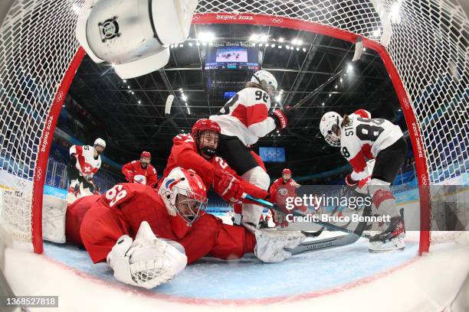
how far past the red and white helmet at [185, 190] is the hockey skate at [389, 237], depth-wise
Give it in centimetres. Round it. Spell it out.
forty-three centimetres
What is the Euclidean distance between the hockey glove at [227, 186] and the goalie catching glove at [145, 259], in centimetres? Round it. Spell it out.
ninety-four centimetres
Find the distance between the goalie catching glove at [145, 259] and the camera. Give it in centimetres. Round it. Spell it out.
one hundred forty-one centimetres
